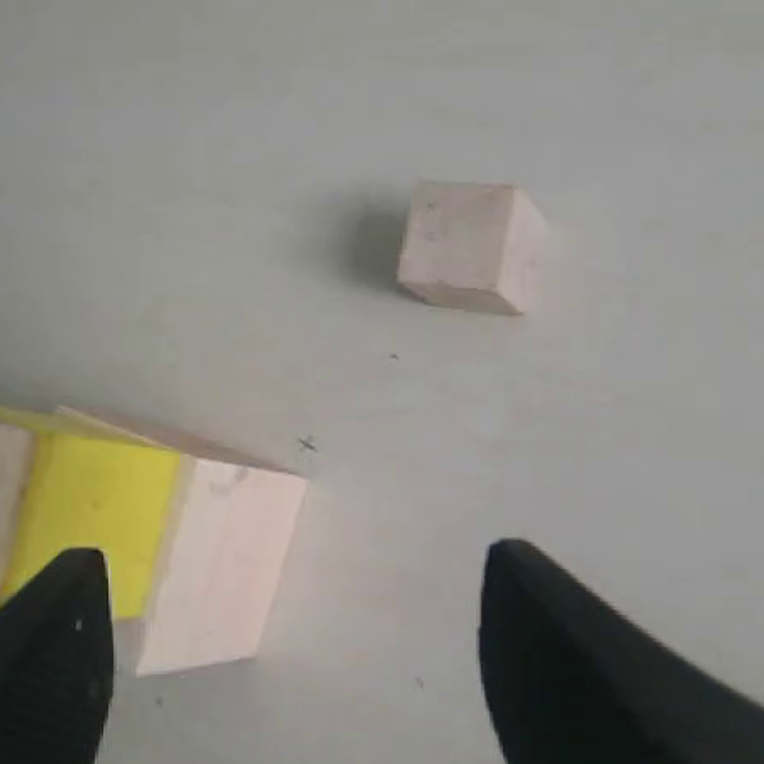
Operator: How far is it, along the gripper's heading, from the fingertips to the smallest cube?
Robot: 0.195m
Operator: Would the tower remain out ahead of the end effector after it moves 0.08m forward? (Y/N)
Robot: Y
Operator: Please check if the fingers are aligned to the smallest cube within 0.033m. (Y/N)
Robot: N
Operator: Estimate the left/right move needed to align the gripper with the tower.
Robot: left by 0.077m
